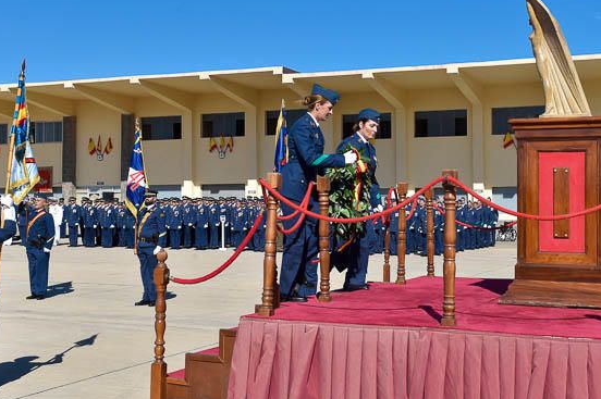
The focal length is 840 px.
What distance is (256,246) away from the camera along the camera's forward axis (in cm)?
2491

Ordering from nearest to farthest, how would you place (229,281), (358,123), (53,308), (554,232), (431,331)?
(431,331)
(554,232)
(358,123)
(53,308)
(229,281)

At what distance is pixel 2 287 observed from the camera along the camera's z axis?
14929 mm

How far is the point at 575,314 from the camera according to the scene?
5769 mm

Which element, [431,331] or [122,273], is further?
[122,273]

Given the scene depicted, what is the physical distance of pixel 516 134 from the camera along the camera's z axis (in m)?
6.39

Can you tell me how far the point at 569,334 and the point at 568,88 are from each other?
241 cm

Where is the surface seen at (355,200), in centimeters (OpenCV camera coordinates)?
(47, 1, 725)

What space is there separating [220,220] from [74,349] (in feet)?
57.9

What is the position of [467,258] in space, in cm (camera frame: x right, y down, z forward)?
(430, 151, 2174)

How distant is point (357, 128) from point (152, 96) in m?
29.3

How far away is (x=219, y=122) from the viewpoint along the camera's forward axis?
35.9 m

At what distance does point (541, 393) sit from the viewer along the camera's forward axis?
15.2 feet

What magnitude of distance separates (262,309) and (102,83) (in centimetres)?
2998

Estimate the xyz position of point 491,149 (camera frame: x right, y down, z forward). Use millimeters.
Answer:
(7183, -1884, 31746)

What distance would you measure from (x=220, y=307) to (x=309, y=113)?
18.5 ft

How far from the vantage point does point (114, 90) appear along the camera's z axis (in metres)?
35.3

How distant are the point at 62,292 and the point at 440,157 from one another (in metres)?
21.0

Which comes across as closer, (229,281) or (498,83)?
(229,281)

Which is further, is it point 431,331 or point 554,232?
point 554,232

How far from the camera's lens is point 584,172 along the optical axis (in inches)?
241

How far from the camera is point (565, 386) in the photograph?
4.61m

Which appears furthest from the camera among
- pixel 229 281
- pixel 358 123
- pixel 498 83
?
pixel 498 83
